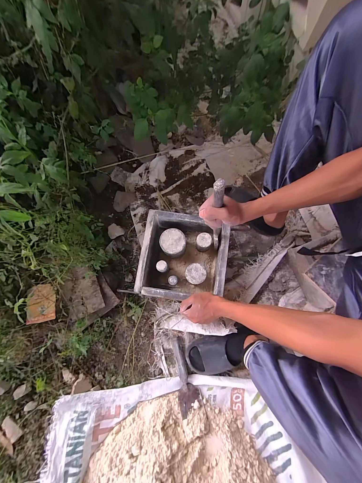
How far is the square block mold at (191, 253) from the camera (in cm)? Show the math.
Edges: (140, 251), (226, 263)
Physical size ≈ 26.4 cm
Size in the image = √((226 − 140)² + (263 − 251)²) = 87 px
Focal length ≈ 180 px
Distance = focal length × physical size ÷ size in the image = 180 × 26.4 ÷ 87 = 54.6 cm
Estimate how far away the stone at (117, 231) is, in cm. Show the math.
Edges: (108, 235), (123, 228)
Physical size ≈ 5.8 cm
Size in the image = √((123 − 108)² + (235 − 228)²) = 17 px
Distance = focal length × physical size ÷ size in the image = 180 × 5.8 ÷ 17 = 61.4 cm
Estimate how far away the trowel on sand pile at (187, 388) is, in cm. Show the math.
Edges: (177, 336), (187, 417)
Physical size ≈ 25.1 cm
Size in the image = √((187 − 177)² + (417 − 336)²) = 82 px
Distance = focal length × physical size ÷ size in the image = 180 × 25.1 ÷ 82 = 55.1 cm
